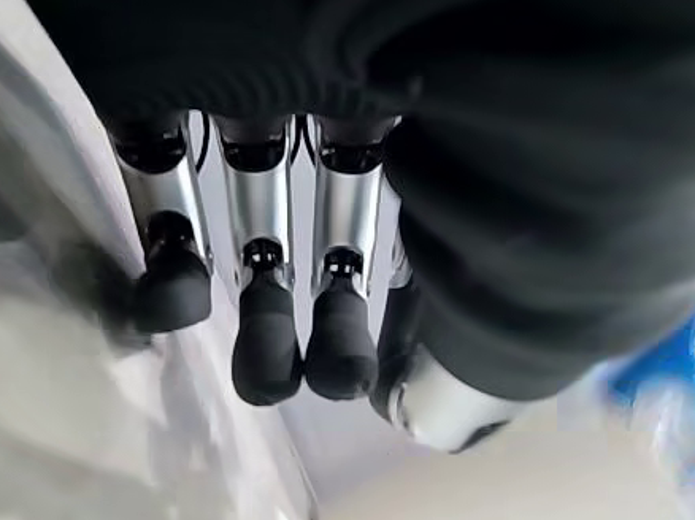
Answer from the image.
Q1. closest to cam between the surface at (x=188, y=470) and the surface at (x=330, y=57)?
(1) the surface at (x=188, y=470) (2) the surface at (x=330, y=57)
A1. 2

Q2. What's the depth to the surface at (x=262, y=203)?
(1) 24.1 centimeters (2) 13.6 centimeters (3) 7.7 centimeters
A2. 2

Q3. What's the length of the vector from the surface at (x=321, y=65) to the surface at (x=148, y=99)? Use centimetres.
A3. 3.0 centimeters

